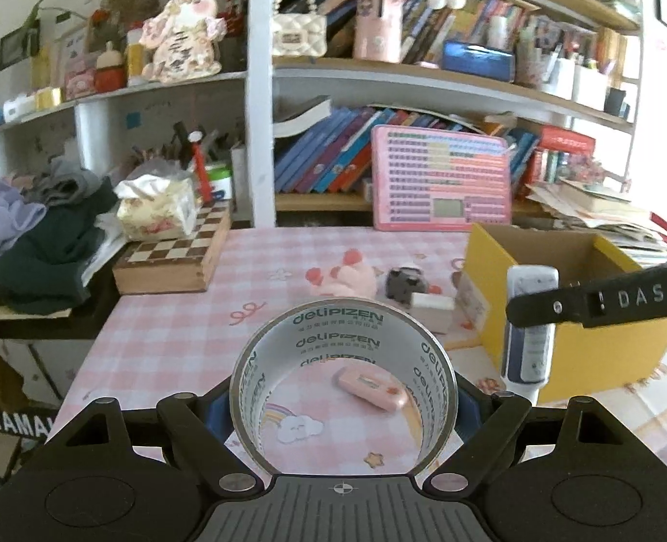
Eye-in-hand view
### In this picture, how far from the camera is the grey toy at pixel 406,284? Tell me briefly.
I'd say 476 mm.

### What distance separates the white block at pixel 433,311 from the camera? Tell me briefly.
420 mm, roughly.

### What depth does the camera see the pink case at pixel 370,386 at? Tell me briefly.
Somewhere near 336 mm.

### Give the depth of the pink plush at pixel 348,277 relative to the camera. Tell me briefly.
That's 413 mm.

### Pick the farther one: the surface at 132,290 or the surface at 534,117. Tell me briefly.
The more distant is the surface at 534,117.

